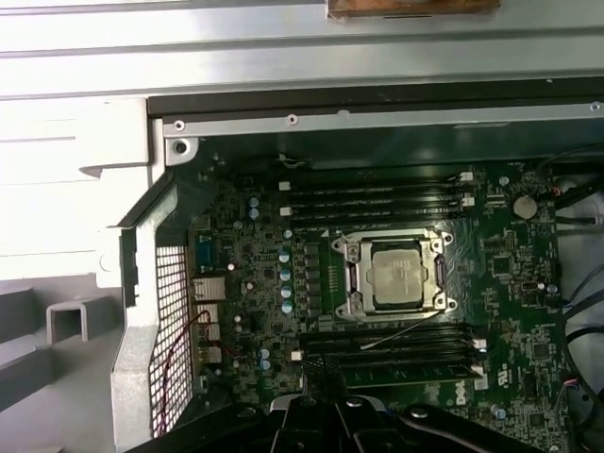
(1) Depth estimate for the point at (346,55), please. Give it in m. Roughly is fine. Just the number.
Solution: 0.34
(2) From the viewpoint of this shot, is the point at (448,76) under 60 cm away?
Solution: Yes
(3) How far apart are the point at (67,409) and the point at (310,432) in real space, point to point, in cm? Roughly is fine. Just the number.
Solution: 32
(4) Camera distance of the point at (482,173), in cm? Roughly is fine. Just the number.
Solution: 32
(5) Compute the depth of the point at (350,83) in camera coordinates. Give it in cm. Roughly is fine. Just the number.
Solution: 34
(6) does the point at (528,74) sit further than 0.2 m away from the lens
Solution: Yes
